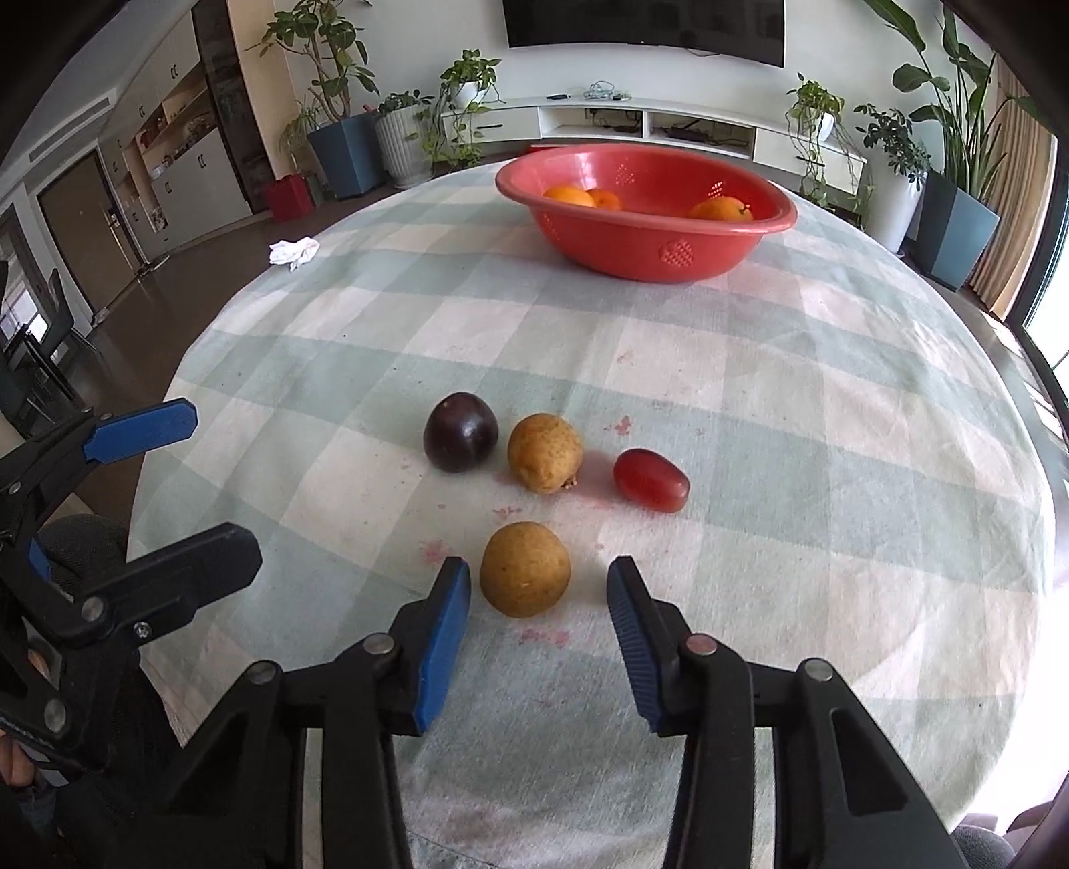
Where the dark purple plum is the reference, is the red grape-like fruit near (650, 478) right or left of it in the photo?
right
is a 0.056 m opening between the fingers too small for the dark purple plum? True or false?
false
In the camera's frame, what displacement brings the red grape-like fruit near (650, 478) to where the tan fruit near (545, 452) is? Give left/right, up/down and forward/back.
left by 0.035 m / up by 0.009 m / forward by 0.001 m
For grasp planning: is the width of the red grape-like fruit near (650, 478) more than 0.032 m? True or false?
false
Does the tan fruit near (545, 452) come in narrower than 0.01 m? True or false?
false
